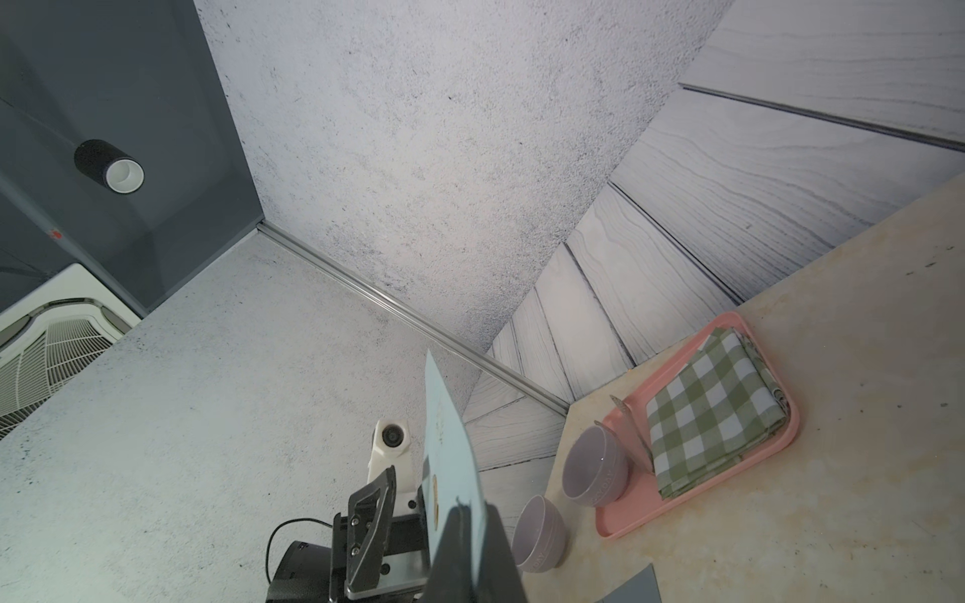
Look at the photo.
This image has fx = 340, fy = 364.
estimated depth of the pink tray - 0.441 m
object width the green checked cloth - 0.161 m
